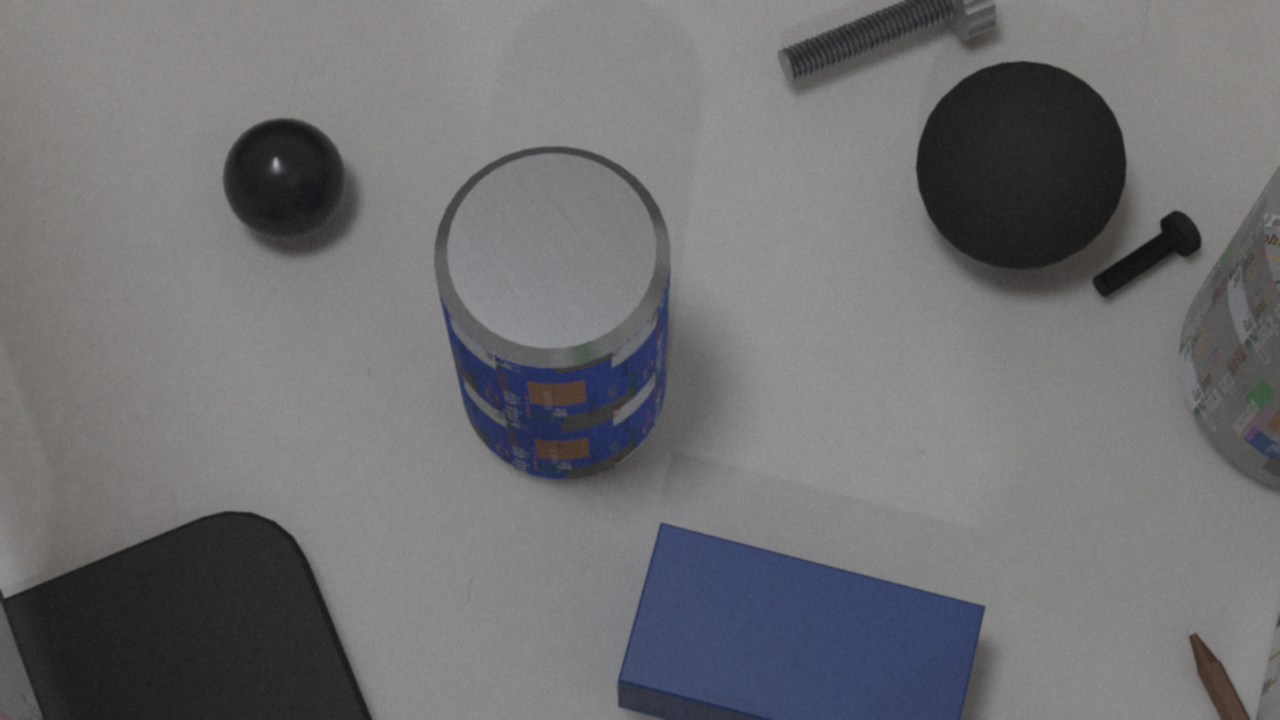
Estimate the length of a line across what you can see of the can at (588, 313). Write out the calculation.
Real span ~ 6.3 cm
Opposite edges: (443, 313), (668, 313)
Span in the image = 668 - 443 = 225 px
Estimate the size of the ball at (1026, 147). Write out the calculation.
Real span ~ 6.5 cm
Opposite edges: (988, 264), (1054, 66)
Span in the image = sqrt((1054 - 988)**2 + (264 - 66)**2) = 209 px
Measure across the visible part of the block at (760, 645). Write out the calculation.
Real span ~ 9.9 cm
Opposite edges: (636, 614), (964, 698)
Span in the image = sqrt((964 - 636)**2 + (698 - 614)**2) = 339 px
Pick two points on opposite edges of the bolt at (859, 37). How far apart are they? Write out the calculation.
Real span ~ 7.5 cm
Opposite edges: (778, 57), (995, 5)
Span in the image = sqrt((995 - 778)**2 + (57 - 5)**2) = 223 px
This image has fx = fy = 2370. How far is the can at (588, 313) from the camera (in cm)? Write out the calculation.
Depth = focal length * real span / span in the image = 2370 * 6.3 / 225 = 66.4 cm
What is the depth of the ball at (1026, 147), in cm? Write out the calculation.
Depth = focal length * real span / span in the image = 2370 * 6.5 / 209 = 73.7 cm
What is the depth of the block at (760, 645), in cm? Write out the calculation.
Depth = focal length * real span / span in the image = 2370 * 9.9 / 339 = 69.2 cm
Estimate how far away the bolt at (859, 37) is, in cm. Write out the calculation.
Depth = focal length * real span / span in the image = 2370 * 7.5 / 223 = 79.7 cm
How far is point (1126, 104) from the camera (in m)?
0.805
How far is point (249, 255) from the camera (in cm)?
78.7
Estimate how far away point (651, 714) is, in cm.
73.5
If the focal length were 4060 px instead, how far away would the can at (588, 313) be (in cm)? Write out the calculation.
Depth = focal length * real span / span in the image = 4060 * 6.3 / 225 = 113.7 cm
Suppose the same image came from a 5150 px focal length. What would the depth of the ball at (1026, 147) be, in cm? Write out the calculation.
Depth = focal length * real span / span in the image = 5150 * 6.5 / 209 = 160.2 cm
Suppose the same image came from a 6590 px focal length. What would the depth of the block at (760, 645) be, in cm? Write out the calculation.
Depth = focal length * real span / span in the image = 6590 * 9.9 / 339 = 192.5 cm
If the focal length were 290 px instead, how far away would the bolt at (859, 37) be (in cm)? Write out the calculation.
Depth = focal length * real span / span in the image = 290 * 7.5 / 223 = 9.8 cm
